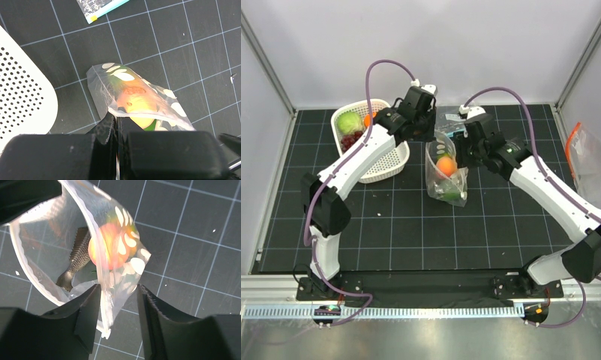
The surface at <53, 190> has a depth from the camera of 14 centimetres.
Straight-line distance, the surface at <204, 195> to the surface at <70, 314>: 40 centimetres.
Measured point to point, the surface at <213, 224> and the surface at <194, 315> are 22 centimetres apart.
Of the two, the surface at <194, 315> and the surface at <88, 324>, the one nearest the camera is the surface at <88, 324>.
